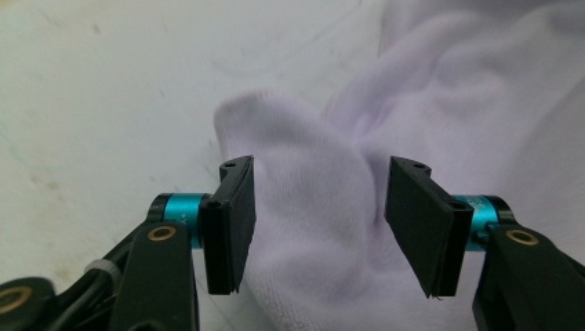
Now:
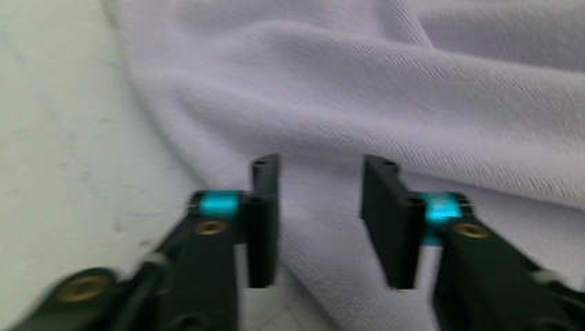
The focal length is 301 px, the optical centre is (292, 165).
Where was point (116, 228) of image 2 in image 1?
[47, 194]
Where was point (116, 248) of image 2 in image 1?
[46, 206]
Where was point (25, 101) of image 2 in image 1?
out of view
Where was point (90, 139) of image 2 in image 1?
[34, 144]
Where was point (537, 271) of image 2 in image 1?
on the gripper
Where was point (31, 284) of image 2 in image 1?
out of view
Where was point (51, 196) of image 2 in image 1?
[3, 180]
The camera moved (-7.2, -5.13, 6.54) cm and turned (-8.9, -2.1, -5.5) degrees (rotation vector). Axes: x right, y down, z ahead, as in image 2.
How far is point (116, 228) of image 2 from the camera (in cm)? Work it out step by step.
In image 1: (47, 194)
Lens distortion: small
Corrected for the turn = (47, 194) rotated by (8.9, 2.1, 5.5) degrees = (65, 125)
Disparity in y = 125 − 228 = -103 px
Pixels from centre = 125 − 165 = -40 px
Depth = (focal length × move down − pixels from centre × move ahead) / disparity = (301 × (-5.13) − (-40) × 6.54) / (-103) = (-1544.13 − (-261.6)) / (-103) = -1282.53 / (-103) = 12.5 cm
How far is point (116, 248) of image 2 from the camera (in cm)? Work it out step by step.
In image 1: (46, 206)
Lens distortion: small
Corrected for the turn = (46, 206) rotated by (8.9, 2.1, 5.5) degrees = (64, 136)
Disparity in y = 136 − 248 = -112 px
Pixels from centre = 136 − 165 = -29 px
Depth = (focal length × move down − pixels from centre × move ahead) / disparity = (301 × (-5.13) − (-29) × 6.54) / (-112) = (-1544.13 − (-189.66)) / (-112) = -1354.47 / (-112) = 12.1 cm
